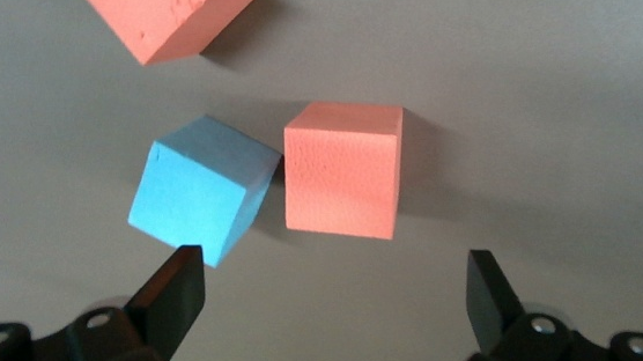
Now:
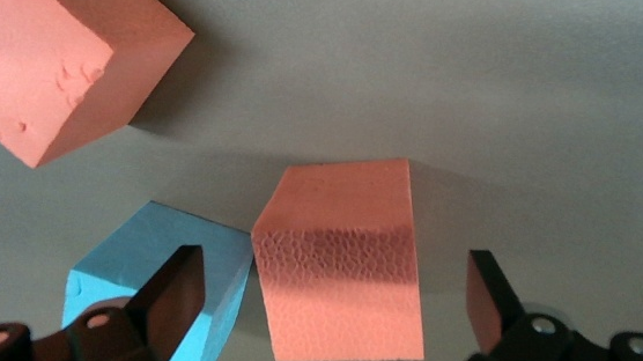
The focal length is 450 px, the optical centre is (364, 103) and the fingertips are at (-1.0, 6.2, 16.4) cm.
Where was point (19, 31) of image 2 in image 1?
out of view
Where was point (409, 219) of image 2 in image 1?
[396, 140]
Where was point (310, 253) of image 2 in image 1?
[323, 149]
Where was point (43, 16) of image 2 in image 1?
out of view
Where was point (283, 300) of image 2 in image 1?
[299, 181]
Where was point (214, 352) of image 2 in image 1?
[239, 228]
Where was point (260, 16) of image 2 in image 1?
out of view
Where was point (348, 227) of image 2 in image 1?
[352, 135]
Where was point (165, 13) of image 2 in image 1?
out of view
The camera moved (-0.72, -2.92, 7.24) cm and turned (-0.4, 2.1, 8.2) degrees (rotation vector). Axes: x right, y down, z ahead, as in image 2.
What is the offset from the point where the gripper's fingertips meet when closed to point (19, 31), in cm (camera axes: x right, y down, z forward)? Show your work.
In image 1: out of view, so can't triangulate
Estimated depth: about 15.4 cm
Right of the camera: about -12.0 cm
Down from the camera: about -2.5 cm
From the fingertips = (right, down, depth) - fingertips = (-12.0, -2.5, 15.4) - (-1.0, 6.2, 16.4) = (-11.0, -8.7, -1.0) cm
Between the fingers? no
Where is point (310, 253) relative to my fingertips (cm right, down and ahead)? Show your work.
In image 1: (323, 149)
Lens distortion: small
Without the rotation = (323, 149) rotated by (0.4, -2.1, -8.2) degrees = (313, 153)
Disparity in y = 153 - 253 = -100 px
Pixels from centre = 153 - 103 = 50 px
Depth = (focal length * move down - pixels from centre * move ahead) / disparity = (450 * (-2.92) - 50 * 7.24) / (-100) = (-1314 - 362) / (-100) = -1676 / (-100) = 16.8 cm
Right of the camera = (x - centre x) * depth / focal length = (310 - 364) * 16.8 / 450 = -2.0 cm
Down from the camera = (y - centre y) * depth / focal length = (253 - 103) * 16.8 / 450 = 5.6 cm
From the fingertips = (right, down, depth) - fingertips = (-2.0, 5.6, 16.8) - (-1.0, 6.2, 16.4) = (-1.0, -0.6, 0.4) cm
Between the fingers? yes
